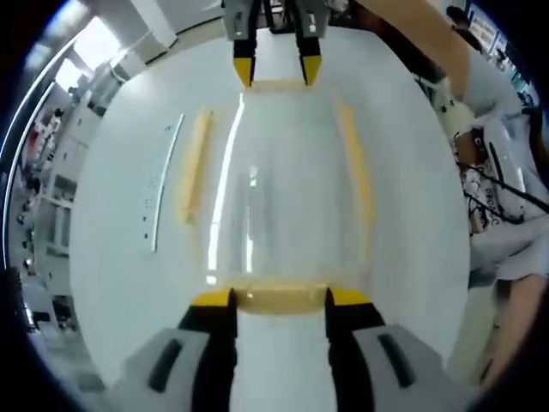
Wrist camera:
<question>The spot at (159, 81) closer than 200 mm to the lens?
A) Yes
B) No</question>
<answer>B</answer>
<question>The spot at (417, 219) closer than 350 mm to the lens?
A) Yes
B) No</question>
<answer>A</answer>
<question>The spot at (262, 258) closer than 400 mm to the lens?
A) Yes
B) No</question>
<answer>A</answer>
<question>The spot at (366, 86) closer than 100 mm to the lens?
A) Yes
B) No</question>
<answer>B</answer>
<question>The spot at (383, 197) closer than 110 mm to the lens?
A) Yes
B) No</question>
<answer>B</answer>
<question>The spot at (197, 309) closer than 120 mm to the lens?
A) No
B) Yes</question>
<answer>B</answer>
